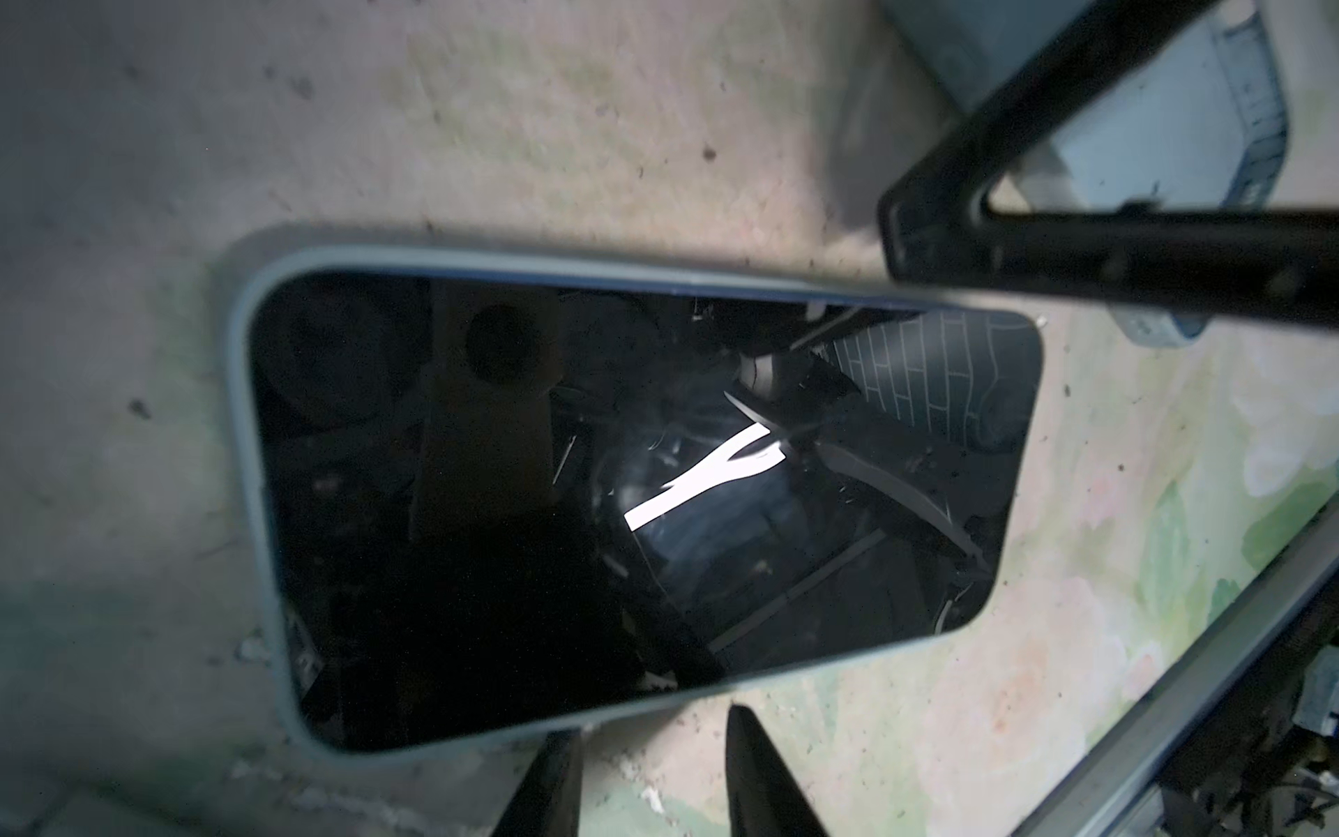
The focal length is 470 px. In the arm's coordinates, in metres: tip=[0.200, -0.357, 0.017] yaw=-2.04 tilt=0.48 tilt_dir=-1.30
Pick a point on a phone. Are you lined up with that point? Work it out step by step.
Phone: pixel (611, 489)
Where the gripper would land: (634, 707)
Error right in the picture ≈ -0.007 m
Error up in the picture ≈ 0.047 m
Picture right, in the arm's axes = (cos(yaw), sin(yaw)) = (cos(-2.04), sin(-2.04)) = (-0.452, -0.892)
Picture up, in the arm's axes = (-sin(yaw), cos(yaw)) = (0.892, -0.452)
Move = error right · picture right + error up · picture up = -0.007 · (-0.452, -0.892) + 0.047 · (0.892, -0.452) = (0.045, -0.015) m
New position = tip + move = (0.200, -0.357) + (0.045, -0.015) = (0.245, -0.372) m
Length of the move = √(0.045² + (-0.015)²) = 0.047 m
Lined up (within 0.02 m)? 0.047 ≥ 0.02, so no
